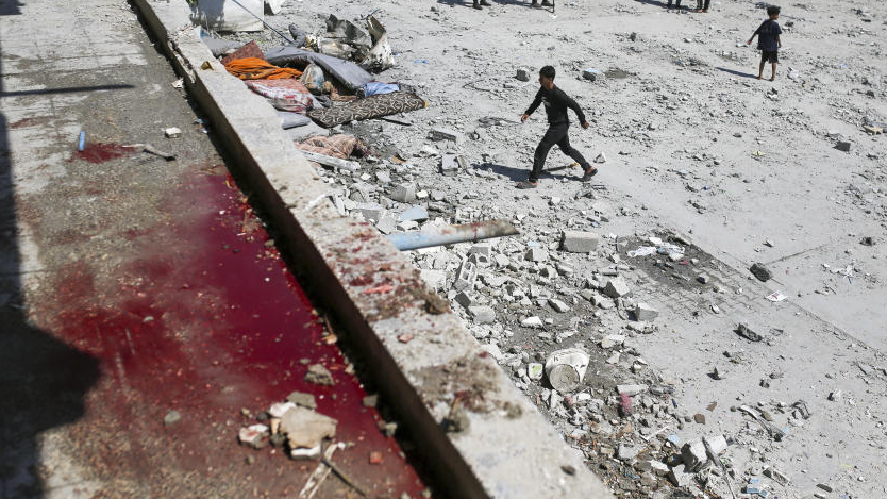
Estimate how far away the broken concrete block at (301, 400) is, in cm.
311.1
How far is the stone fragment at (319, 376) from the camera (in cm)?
324.2
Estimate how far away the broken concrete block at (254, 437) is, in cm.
293.9
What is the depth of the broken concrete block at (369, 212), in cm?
772.7
